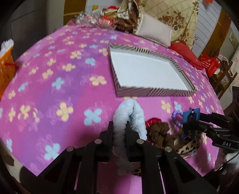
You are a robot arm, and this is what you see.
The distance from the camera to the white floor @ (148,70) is 12.1 in.
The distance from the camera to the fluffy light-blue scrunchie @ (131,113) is 5.0 in.
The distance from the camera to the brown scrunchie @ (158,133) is 5.9 in.
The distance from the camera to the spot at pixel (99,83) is 9.0 in.
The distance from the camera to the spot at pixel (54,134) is 5.3 in.
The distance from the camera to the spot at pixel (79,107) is 7.1 in.
